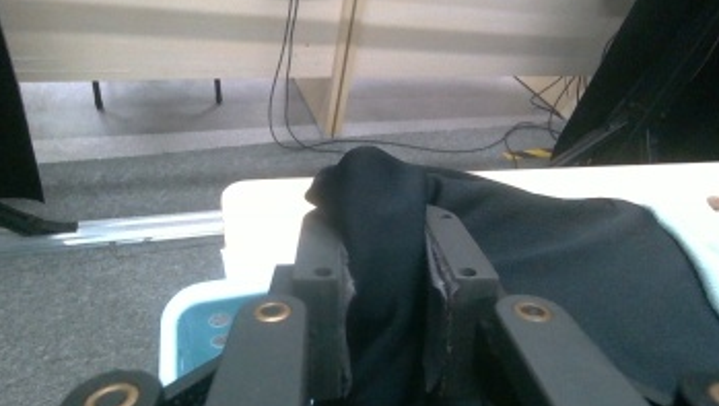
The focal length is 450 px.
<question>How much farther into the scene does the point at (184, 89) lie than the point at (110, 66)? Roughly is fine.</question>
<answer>About 0.5 metres.</answer>
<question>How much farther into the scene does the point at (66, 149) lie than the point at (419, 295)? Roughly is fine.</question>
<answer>About 1.2 metres.</answer>
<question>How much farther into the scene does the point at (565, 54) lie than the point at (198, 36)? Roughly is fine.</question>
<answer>About 0.6 metres.</answer>
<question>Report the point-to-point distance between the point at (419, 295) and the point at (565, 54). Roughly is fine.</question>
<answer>About 1.9 metres.</answer>
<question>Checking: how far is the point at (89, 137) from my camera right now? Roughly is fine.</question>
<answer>About 1.4 metres.</answer>
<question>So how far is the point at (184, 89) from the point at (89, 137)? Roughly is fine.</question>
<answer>About 0.4 metres.</answer>
